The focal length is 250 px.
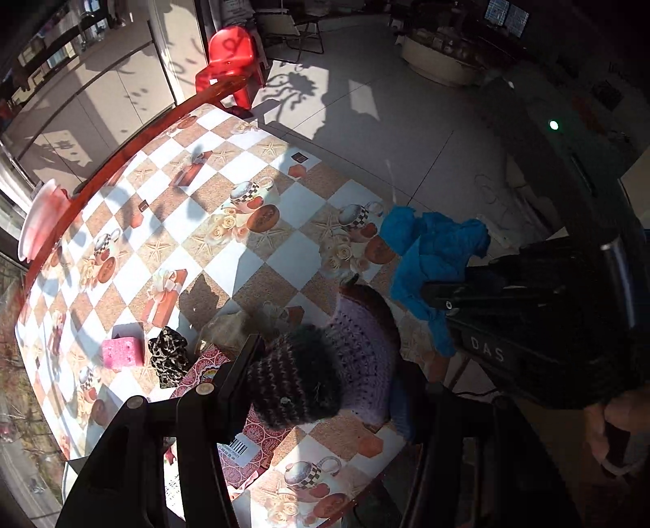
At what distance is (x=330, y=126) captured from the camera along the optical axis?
1.213 metres

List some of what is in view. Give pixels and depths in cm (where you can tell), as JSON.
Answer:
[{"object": "red patterned cardboard box", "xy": [248, 431]}, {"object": "pink plate", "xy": [39, 223]}, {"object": "leopard-print cloth", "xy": [169, 360], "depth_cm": 21.9}, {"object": "checkered tablecloth", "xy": [228, 260], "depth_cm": 33.0}, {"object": "pink sponge block", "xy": [122, 351], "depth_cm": 25.7}, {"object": "red plastic chair", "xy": [232, 61]}]

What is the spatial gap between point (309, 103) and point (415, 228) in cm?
154.0

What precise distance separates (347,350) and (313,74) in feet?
6.894

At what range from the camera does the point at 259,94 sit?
4.404 feet

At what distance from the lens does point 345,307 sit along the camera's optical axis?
0.099m

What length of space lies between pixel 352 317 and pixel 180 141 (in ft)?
1.737

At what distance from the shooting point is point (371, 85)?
56.10 inches

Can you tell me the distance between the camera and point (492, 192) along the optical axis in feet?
3.624

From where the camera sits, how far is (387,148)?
3.833ft

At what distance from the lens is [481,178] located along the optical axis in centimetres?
113.5

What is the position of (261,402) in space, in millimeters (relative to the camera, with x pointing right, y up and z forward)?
(-21, -45, 80)

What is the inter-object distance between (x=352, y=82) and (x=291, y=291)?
1857 mm

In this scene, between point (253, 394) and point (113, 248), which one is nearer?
point (253, 394)

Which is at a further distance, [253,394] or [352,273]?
[352,273]

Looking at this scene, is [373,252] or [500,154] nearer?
[373,252]

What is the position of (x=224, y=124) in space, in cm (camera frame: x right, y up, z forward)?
(-19.8, 32.2, 42.9)

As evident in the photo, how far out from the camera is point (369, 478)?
0.232 m
